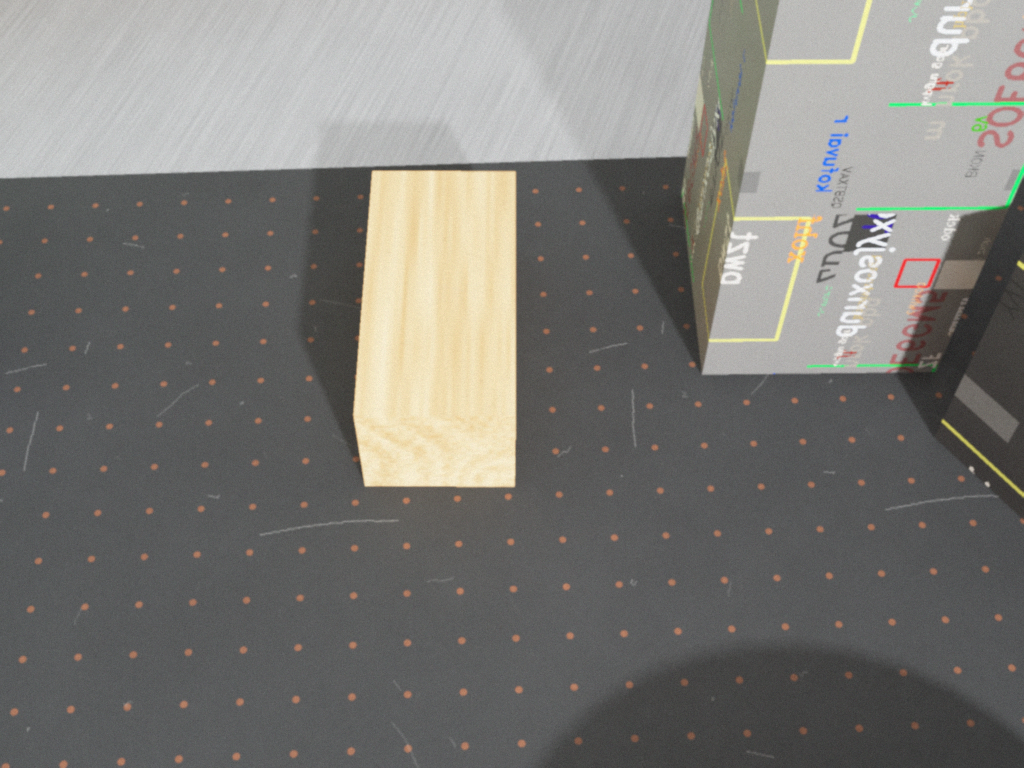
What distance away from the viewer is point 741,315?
39.4cm

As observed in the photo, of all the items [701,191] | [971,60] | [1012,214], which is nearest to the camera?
[971,60]

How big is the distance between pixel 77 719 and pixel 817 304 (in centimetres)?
22.7

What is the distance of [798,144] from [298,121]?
20.3cm

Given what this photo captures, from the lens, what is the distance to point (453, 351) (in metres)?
0.377

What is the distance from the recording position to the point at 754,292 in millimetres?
385

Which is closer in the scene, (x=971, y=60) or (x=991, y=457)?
(x=971, y=60)

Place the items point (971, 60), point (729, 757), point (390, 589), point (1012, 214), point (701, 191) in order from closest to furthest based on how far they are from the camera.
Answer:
point (971, 60) → point (729, 757) → point (390, 589) → point (701, 191) → point (1012, 214)

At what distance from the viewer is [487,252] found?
1.303 feet

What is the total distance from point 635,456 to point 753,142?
0.106 metres

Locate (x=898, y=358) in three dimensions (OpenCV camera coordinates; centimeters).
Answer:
(11.5, -0.8, 41.2)

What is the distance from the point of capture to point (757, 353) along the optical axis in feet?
1.342

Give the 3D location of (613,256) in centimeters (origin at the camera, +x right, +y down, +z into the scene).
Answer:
(3.2, -4.1, 44.4)

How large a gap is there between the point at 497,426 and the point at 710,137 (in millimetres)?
105

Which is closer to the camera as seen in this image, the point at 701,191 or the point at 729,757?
the point at 729,757

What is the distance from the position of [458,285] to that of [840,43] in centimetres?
12.8

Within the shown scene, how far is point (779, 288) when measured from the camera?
38.4cm

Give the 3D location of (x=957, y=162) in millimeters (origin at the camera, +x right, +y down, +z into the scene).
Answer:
(110, -55, 344)

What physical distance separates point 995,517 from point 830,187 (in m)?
0.111

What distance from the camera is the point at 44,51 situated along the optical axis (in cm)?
49.7

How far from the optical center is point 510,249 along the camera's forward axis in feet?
1.305

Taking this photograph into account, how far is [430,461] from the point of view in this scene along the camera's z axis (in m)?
0.385
